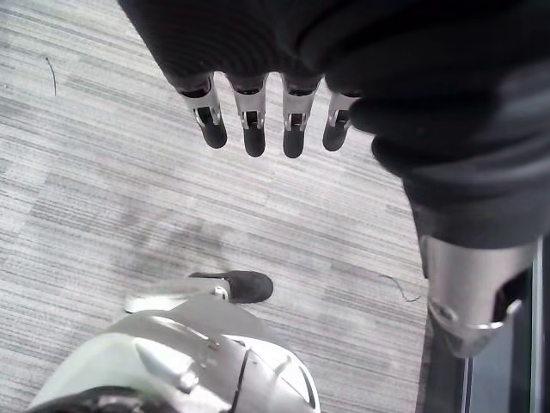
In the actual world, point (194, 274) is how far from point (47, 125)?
45.6 centimetres
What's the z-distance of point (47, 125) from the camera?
56.1 centimetres
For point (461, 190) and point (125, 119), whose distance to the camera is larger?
Point (125, 119)
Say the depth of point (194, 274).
54.7 centimetres
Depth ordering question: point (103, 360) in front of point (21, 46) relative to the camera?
Yes
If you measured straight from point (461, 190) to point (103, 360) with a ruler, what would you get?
17.9 centimetres
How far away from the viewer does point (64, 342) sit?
48.6 centimetres
